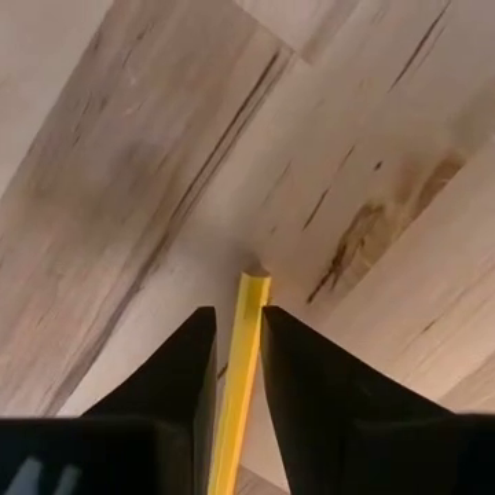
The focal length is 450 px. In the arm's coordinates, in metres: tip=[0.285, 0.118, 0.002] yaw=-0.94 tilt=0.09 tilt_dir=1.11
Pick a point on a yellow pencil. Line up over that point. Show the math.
Yellow pencil: pixel (239, 344)
Going straight down, the gripper lands at: (242, 305)
Error right in the picture ≈ -0.001 m
Error up in the picture ≈ -0.012 m
Picture right, in the arm's axes = (cos(yaw), sin(yaw)) = (cos(-0.94), sin(-0.94)) = (0.590, -0.808)
Picture up, in the arm's axes = (-sin(yaw), cos(yaw)) = (0.808, 0.590)
Move = error right × picture right + error up × picture up = -0.001 × (0.590, -0.808) + (-0.012) × (0.808, 0.590) = (-0.010, -0.006) m
New position = tip + move = (0.285, 0.118) + (-0.010, -0.006) = (0.275, 0.112) m
Length of the move = √((-0.010)² + (-0.006)²) = 0.012 m
Lined up already (within 0.02 m)? 0.012 < 0.02, so yes
